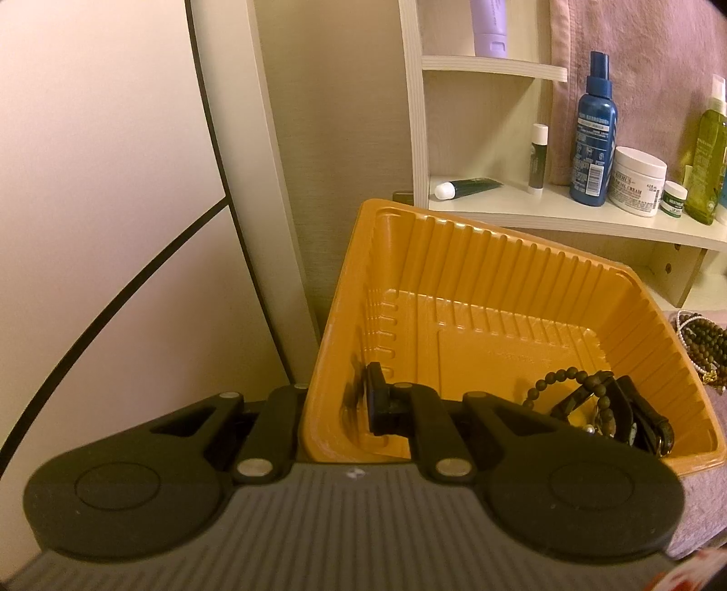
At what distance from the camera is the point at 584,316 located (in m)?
0.26

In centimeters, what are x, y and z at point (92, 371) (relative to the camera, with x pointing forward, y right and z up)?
(18.2, -18.5, -6.0)

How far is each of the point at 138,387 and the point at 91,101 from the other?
22.4cm

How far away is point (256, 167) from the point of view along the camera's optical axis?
13.43 inches

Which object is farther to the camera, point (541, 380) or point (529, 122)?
point (529, 122)

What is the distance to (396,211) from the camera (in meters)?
0.25

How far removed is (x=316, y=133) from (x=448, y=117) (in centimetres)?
14.3

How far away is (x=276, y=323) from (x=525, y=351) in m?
0.34

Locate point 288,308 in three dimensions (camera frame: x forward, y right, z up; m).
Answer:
(0.462, -0.091, -0.030)

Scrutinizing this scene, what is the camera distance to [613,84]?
219mm

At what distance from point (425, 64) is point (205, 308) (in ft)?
0.98

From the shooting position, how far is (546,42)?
229mm

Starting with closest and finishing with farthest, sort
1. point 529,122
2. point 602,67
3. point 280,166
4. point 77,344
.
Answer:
point 77,344, point 602,67, point 529,122, point 280,166

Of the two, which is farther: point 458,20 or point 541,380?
point 458,20

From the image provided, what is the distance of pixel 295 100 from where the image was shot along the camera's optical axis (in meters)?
0.32

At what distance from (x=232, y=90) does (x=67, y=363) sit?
0.941 ft

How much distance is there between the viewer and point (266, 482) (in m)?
0.06

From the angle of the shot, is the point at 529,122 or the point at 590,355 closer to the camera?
the point at 590,355

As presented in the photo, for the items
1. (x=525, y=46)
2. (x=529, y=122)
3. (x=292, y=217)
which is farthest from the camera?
(x=292, y=217)

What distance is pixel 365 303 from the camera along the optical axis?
17.9 centimetres

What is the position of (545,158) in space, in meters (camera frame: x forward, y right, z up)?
(0.297, 0.201, 0.135)

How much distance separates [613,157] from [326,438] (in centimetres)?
35.8

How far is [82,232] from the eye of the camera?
17.5 cm
